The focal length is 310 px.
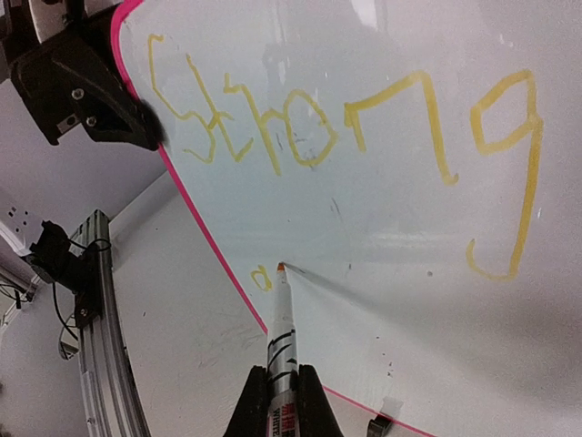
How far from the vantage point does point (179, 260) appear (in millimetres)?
468

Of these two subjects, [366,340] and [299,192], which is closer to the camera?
[299,192]

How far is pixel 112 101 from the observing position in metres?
0.12

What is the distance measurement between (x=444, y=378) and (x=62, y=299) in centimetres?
70.7

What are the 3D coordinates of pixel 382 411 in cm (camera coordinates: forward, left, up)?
(20.8, -7.7, -15.2)

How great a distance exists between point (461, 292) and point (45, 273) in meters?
0.59

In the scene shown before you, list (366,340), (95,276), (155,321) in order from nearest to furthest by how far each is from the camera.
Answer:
(366,340) < (155,321) < (95,276)

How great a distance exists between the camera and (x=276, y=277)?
0.14 meters

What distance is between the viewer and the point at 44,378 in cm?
43.6

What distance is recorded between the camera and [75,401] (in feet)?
1.21

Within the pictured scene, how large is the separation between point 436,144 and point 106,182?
0.71 metres

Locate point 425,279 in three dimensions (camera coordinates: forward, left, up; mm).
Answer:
(91, -44, -19)

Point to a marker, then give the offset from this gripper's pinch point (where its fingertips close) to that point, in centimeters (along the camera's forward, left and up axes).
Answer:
[283, 336], offset (1.1, 0.3, 1.0)

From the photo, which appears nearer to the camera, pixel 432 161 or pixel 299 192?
pixel 432 161

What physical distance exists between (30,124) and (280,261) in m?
0.64

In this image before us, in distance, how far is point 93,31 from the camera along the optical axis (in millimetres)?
129

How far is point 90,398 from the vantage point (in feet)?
1.16

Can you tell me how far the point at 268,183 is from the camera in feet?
0.35
